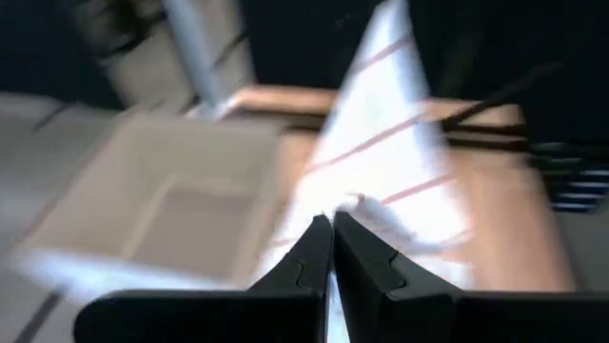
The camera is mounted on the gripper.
Between the spot at (454, 110) and the spot at (386, 253), the one that lies farther from the camera is the spot at (454, 110).
distance from the spot at (57, 130) to the spot at (517, 246) is roughly 293.1 centimetres
Measured from the camera, the spot at (330, 106) is 86.9 centimetres away.
Of the two, the spot at (57, 130) and the spot at (540, 213), the one nearest the camera is the spot at (540, 213).
